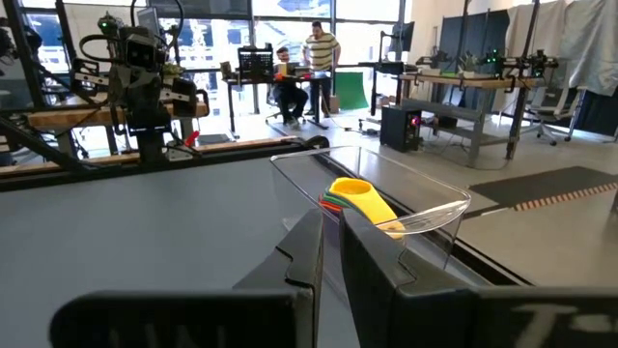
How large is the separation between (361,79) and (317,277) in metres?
5.56

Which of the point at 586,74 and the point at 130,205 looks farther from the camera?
the point at 586,74

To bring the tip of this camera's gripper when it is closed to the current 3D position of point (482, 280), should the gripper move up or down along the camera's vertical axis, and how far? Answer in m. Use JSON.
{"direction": "down", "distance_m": 0.096}

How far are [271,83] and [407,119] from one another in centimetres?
202.2

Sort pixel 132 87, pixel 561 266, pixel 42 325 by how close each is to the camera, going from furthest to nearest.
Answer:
pixel 561 266 > pixel 132 87 > pixel 42 325

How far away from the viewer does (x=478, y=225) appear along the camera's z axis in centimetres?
252.5

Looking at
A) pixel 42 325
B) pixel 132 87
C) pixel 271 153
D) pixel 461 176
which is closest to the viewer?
pixel 42 325

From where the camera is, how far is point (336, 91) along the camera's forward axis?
524.8 centimetres

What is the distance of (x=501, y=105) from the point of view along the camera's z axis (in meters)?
4.55

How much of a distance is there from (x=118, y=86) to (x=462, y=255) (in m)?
0.55

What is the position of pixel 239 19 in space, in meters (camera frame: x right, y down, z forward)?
(-1.002, -2.276, 4.584)

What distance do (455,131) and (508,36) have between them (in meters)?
1.59

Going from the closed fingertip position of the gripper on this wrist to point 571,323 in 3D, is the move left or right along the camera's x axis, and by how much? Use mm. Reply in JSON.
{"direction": "right", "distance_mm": 20}

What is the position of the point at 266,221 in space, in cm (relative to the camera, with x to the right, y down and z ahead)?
(-6.6, 6.9, 48.6)

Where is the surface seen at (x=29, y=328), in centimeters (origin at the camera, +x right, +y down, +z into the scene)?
(-25.9, 14.0, 29.2)

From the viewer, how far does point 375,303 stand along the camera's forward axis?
2.86 inches

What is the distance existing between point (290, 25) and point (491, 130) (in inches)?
130.05

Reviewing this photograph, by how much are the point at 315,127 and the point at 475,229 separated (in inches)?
124.38

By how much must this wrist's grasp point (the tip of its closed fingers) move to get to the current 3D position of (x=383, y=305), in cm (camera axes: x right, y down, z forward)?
(0.5, 0.9, -4.2)

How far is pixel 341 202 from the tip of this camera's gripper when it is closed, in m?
0.27

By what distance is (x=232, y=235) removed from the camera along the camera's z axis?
448 mm

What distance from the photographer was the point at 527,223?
2.54m

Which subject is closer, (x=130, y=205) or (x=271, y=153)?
(x=130, y=205)

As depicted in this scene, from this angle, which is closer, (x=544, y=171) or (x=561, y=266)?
(x=561, y=266)

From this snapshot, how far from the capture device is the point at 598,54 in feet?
14.00

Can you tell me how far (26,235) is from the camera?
0.45 metres

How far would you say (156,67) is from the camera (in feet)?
1.74
